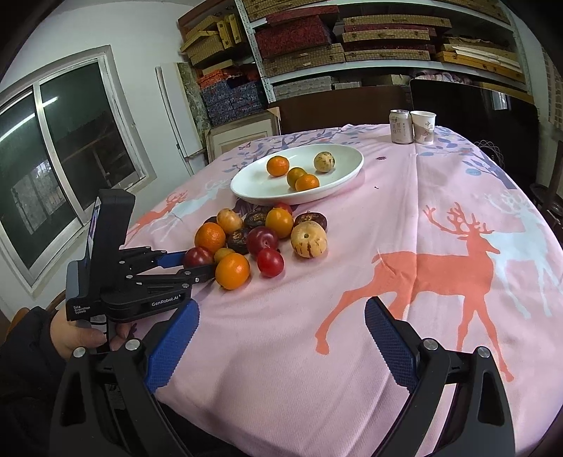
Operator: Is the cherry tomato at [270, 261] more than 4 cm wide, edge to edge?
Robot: No
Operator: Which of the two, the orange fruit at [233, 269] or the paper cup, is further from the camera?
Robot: From the camera's viewpoint, the farther of the orange fruit at [233, 269] and the paper cup is the paper cup.
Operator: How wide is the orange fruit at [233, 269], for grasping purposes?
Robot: The real width of the orange fruit at [233, 269] is roughly 3.6 cm.
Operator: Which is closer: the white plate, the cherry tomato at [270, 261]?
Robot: The white plate and the cherry tomato at [270, 261] differ in depth, and the closer of them is the cherry tomato.
